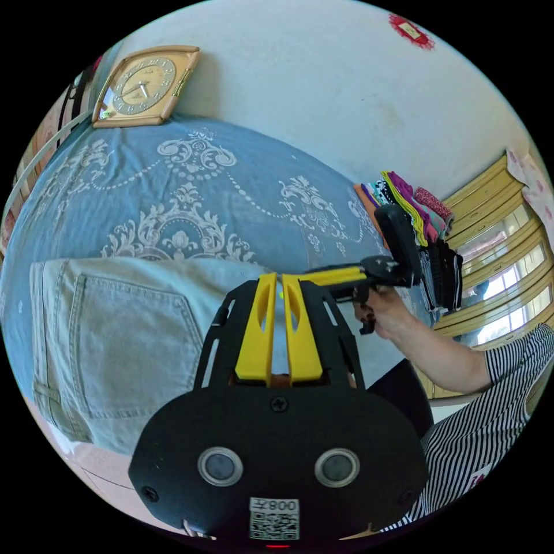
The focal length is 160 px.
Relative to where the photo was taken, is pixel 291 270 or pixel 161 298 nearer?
pixel 161 298

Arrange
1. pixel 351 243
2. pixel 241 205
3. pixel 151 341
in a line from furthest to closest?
pixel 351 243, pixel 241 205, pixel 151 341

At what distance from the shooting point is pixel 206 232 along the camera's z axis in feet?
1.75

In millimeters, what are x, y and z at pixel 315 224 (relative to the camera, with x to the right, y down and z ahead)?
(198, -322, 856)

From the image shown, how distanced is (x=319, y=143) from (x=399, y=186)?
2.703ft

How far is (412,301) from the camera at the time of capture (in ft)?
4.13

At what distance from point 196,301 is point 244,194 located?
546 millimetres

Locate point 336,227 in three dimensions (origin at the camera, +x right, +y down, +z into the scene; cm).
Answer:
(36.3, -35.4, 96.1)

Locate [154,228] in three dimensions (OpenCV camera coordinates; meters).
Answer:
(-0.428, -0.184, 0.439)

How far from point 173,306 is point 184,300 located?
35 millimetres

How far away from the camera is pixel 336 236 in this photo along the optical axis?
0.92 metres

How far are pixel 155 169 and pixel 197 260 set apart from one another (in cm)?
54.1

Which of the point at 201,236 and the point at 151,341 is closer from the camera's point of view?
the point at 151,341

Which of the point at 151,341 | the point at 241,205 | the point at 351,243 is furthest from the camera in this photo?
the point at 351,243

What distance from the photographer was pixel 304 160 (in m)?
1.12

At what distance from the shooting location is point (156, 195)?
1.546ft

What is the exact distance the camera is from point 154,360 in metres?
0.30

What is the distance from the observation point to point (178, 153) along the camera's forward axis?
1.876ft

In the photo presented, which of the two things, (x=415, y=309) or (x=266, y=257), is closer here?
(x=266, y=257)

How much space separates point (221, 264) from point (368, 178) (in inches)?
75.47

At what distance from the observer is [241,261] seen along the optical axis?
56.5 centimetres

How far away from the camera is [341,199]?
1156 millimetres

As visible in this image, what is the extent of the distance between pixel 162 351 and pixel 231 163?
900 millimetres
